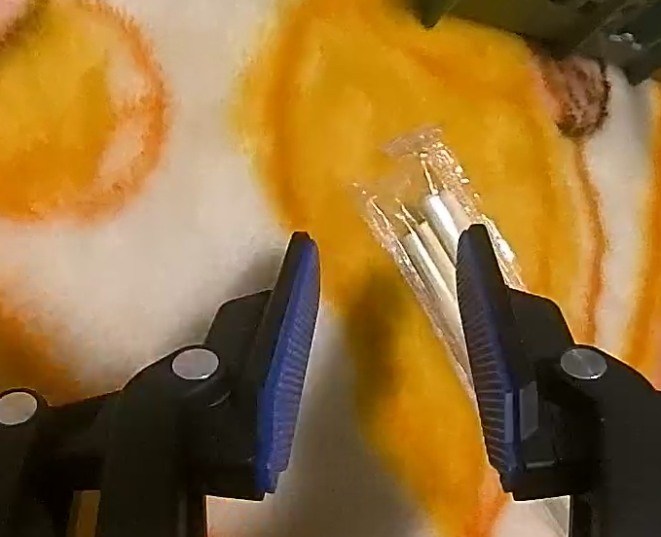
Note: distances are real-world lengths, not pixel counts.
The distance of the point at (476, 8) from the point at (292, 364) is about 135 millimeters.
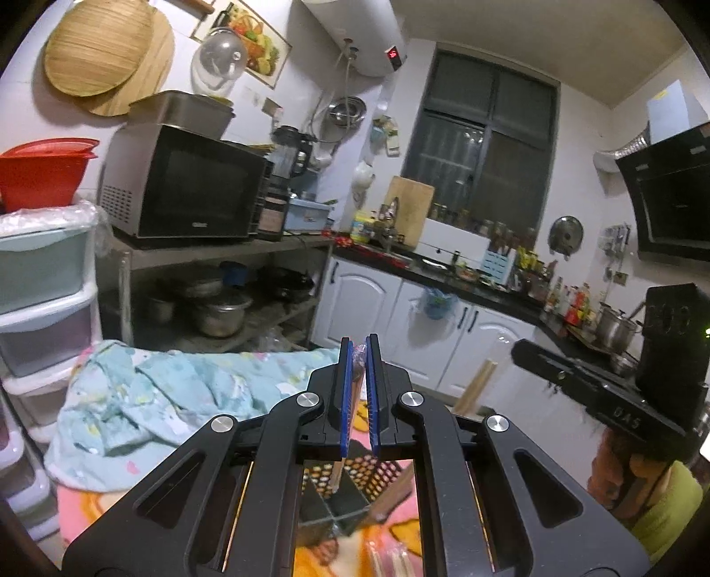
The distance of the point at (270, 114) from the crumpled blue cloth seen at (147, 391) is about 1315 millimeters.
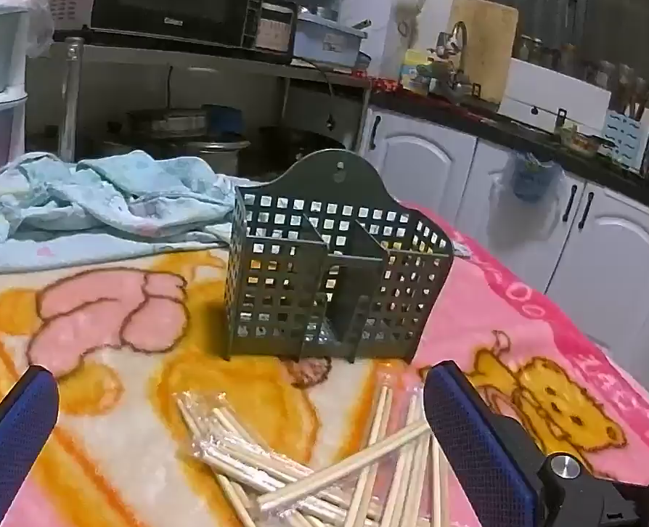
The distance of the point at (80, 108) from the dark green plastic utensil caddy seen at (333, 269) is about 984 millimeters.
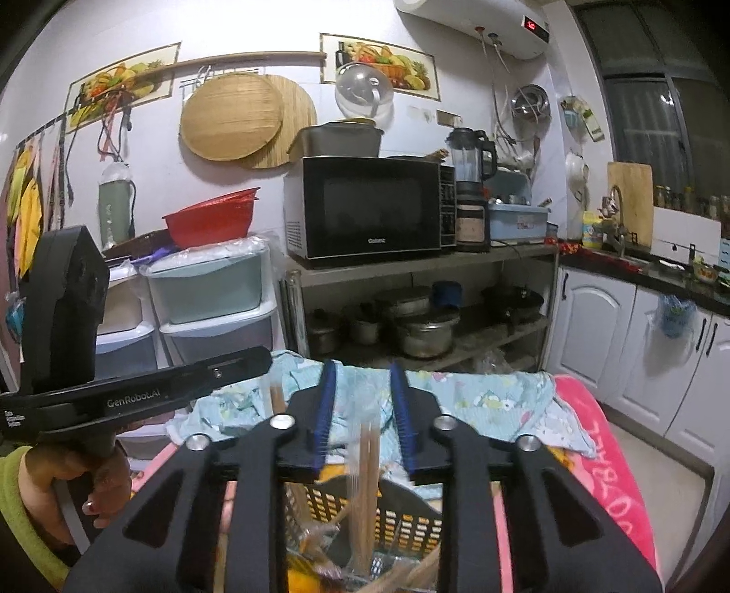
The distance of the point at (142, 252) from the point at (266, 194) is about 489 millimeters.
